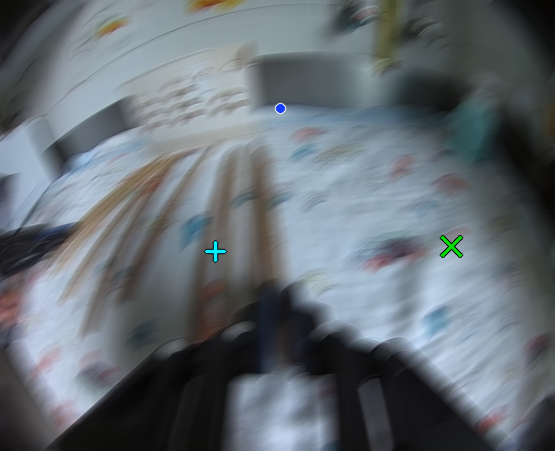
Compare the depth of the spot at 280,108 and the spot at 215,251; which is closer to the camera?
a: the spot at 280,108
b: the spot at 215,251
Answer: b
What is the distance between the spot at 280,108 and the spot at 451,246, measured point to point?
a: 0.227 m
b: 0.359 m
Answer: b
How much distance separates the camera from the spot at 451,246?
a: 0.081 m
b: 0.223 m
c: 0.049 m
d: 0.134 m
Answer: d
